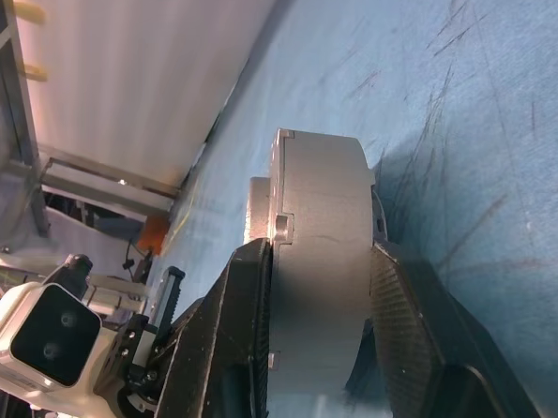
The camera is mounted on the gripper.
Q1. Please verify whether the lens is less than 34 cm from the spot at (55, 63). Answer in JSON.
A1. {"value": false}

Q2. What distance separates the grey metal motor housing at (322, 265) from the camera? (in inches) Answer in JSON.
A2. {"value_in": 3.7}

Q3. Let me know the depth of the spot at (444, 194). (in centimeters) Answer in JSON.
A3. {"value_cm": 12.7}

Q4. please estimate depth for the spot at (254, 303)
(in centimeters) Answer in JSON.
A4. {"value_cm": 7.1}

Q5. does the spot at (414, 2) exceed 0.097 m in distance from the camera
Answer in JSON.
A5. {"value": true}

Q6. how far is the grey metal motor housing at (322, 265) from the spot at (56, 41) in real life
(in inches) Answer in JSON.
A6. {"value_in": 37.2}

